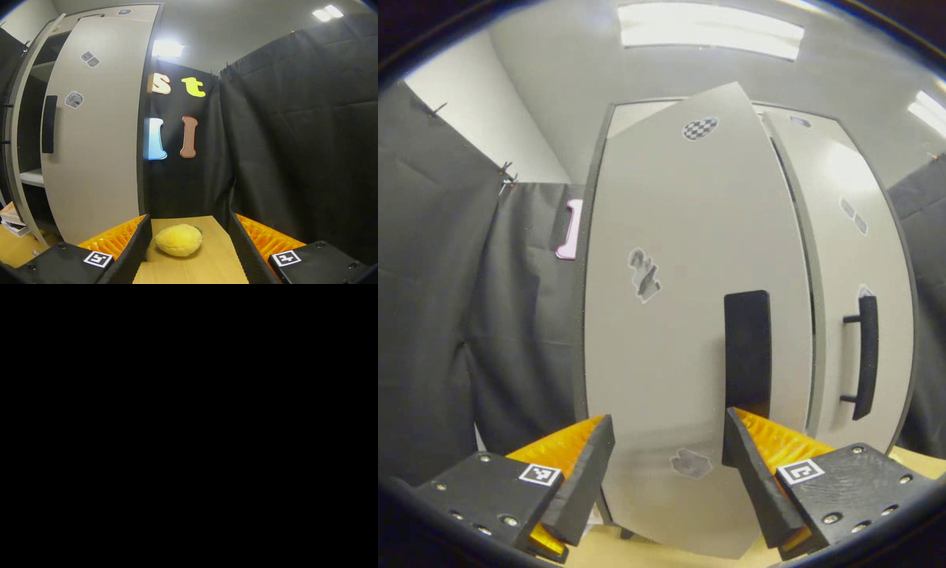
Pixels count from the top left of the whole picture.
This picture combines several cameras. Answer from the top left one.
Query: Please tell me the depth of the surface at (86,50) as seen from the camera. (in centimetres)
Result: I'd say 33.9cm.
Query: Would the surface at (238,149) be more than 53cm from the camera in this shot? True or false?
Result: True
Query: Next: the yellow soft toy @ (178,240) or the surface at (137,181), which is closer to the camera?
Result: I'd say the surface at (137,181).
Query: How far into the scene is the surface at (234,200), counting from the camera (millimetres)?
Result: Approximately 1053mm.
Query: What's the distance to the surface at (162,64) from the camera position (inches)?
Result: The camera is 43.5in from the surface at (162,64).
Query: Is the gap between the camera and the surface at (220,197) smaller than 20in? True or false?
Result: False
